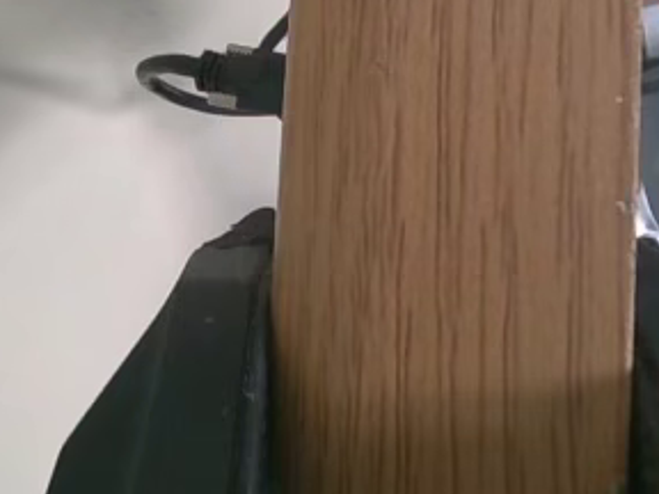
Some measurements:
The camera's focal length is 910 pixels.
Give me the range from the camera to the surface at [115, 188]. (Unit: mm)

319 millimeters

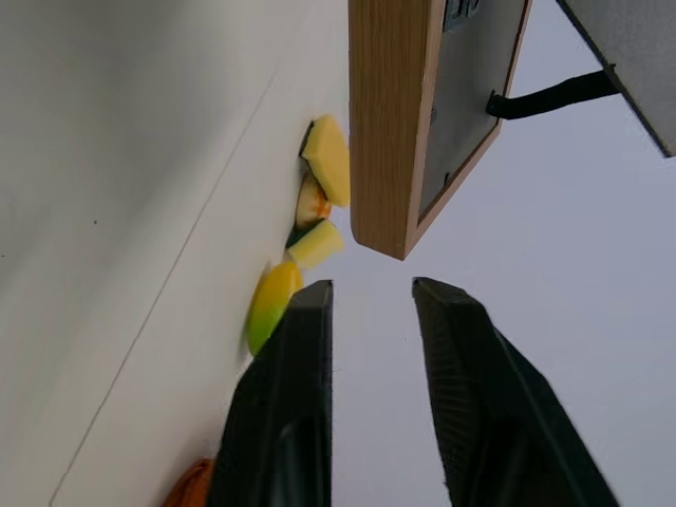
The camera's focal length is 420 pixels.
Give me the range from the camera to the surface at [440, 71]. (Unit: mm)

121 millimeters

